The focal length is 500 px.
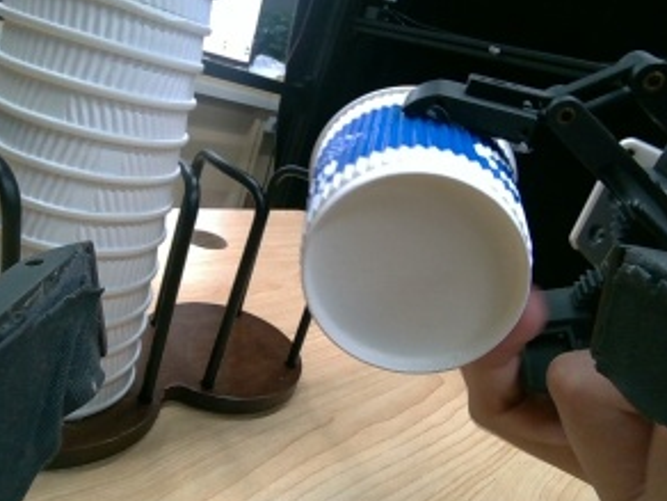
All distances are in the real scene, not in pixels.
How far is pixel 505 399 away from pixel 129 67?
0.18m

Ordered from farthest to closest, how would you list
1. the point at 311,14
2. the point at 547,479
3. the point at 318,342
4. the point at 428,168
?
the point at 311,14
the point at 318,342
the point at 547,479
the point at 428,168

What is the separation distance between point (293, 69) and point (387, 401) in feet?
4.71

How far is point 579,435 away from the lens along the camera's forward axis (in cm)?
16.1

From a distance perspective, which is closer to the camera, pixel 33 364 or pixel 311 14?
pixel 33 364

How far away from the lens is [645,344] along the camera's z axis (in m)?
0.08

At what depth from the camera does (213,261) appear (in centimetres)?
46.5

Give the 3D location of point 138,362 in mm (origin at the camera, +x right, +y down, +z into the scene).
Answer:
(-107, 61, 264)

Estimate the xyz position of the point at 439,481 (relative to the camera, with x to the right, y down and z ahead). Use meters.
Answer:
(0.060, 0.131, 0.285)

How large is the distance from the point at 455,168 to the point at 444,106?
34 millimetres

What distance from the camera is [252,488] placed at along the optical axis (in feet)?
0.77

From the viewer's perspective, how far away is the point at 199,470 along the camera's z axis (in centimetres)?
23.3

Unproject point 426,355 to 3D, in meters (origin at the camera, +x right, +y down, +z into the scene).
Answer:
(0.027, 0.031, 0.147)

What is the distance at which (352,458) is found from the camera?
0.909 ft

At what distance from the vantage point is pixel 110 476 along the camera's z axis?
0.21 m

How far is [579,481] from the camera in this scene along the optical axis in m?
0.33

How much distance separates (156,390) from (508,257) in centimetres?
20.0

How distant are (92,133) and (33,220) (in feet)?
0.14

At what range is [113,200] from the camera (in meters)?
0.19

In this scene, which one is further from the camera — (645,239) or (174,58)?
(174,58)

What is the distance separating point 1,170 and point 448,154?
149mm

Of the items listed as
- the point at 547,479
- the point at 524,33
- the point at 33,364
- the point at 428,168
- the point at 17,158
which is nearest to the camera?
the point at 33,364

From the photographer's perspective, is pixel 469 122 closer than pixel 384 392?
Yes
